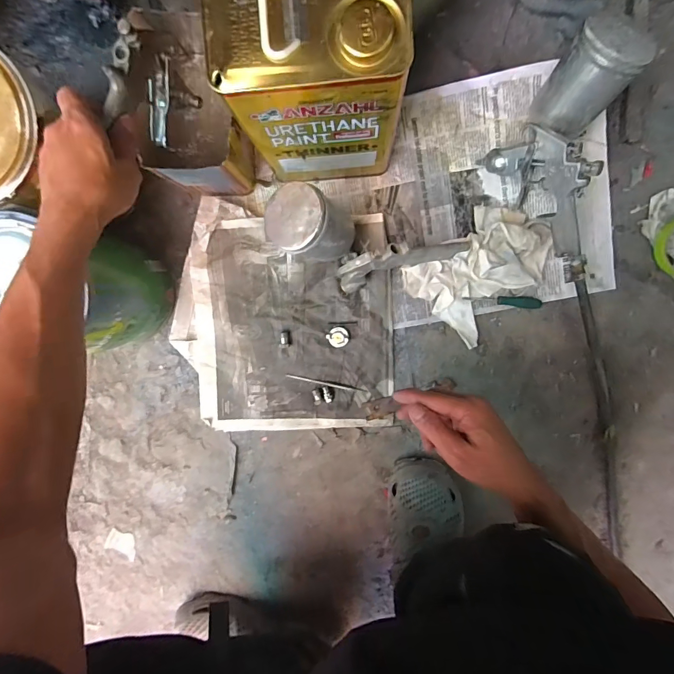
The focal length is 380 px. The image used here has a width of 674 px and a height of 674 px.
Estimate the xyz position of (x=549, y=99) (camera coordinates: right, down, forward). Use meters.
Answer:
(0.258, -0.290, 0.465)

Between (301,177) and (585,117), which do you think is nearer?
(585,117)

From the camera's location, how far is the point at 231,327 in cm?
59.6

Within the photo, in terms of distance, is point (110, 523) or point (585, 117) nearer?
point (585, 117)

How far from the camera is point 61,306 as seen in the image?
28.6cm

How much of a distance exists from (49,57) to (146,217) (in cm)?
27.1

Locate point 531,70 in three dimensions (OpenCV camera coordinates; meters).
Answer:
(0.268, -0.367, 0.526)

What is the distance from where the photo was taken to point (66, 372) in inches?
11.09

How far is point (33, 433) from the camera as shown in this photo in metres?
0.250

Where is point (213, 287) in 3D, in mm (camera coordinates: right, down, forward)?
(-188, -75, 580)

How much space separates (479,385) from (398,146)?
374 millimetres

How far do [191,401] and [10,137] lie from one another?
40.0 cm

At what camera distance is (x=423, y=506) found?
1.858ft

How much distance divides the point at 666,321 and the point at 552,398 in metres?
0.206

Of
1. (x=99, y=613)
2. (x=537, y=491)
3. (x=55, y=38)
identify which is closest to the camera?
(x=537, y=491)

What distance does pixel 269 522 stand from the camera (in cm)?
63.6

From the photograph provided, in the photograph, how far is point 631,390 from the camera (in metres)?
0.581

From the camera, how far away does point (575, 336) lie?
0.575 metres

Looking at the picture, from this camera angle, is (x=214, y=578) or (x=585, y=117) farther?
(x=214, y=578)

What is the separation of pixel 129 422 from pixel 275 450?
24.7 cm

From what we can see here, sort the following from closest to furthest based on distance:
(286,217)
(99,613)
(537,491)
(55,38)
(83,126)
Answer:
(83,126) < (537,491) < (286,217) < (55,38) < (99,613)

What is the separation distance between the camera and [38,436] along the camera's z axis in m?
0.251

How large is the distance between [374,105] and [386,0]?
2.90 inches
